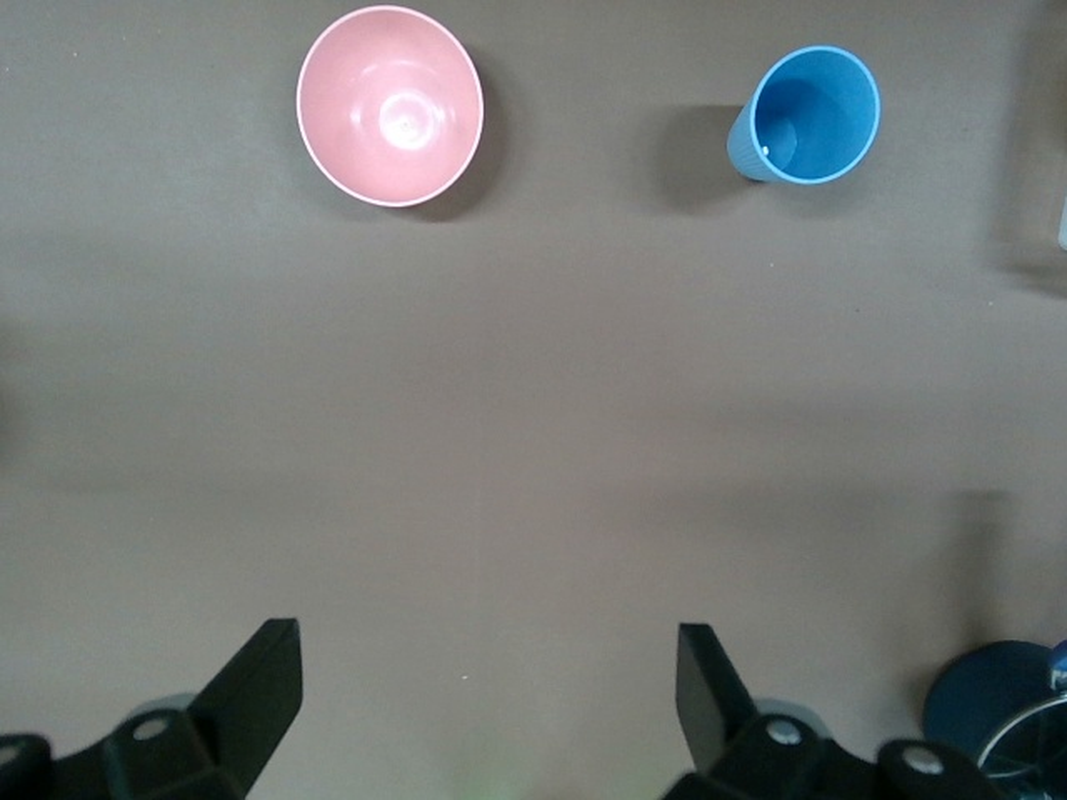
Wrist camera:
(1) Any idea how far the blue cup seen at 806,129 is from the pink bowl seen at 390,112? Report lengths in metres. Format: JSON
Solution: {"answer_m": 0.320}
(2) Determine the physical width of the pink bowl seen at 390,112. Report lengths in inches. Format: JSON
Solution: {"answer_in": 5.3}
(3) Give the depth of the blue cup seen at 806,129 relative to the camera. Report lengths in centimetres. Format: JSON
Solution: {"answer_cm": 49.1}
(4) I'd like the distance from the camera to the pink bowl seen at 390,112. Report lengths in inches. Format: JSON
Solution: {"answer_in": 19.6}
